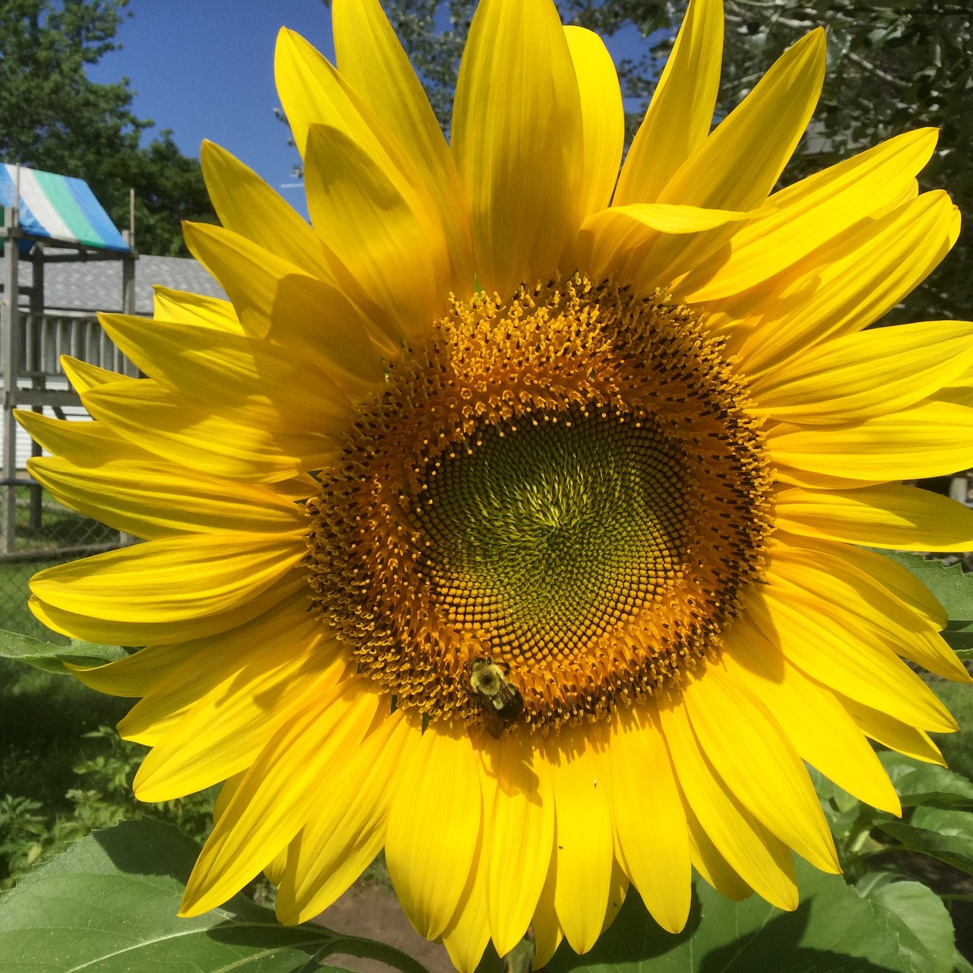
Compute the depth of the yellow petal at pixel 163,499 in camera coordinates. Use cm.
Approximately 30 centimetres.
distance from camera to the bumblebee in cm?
Depth: 33 centimetres.
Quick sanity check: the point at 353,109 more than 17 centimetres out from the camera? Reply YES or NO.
YES.
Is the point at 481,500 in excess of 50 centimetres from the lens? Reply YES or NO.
NO.
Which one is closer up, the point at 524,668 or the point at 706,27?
The point at 706,27 is closer to the camera.
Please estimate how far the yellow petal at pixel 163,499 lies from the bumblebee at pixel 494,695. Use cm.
That's roughly 10 centimetres.
